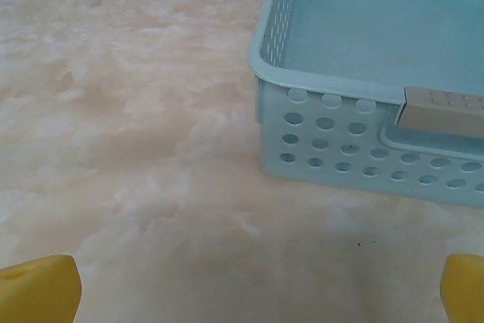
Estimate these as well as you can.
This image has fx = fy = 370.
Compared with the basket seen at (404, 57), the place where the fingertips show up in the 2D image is lower.
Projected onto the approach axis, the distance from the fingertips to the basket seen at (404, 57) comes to 22.8 centimetres.
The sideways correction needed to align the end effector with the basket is 11.8 centimetres to the right.
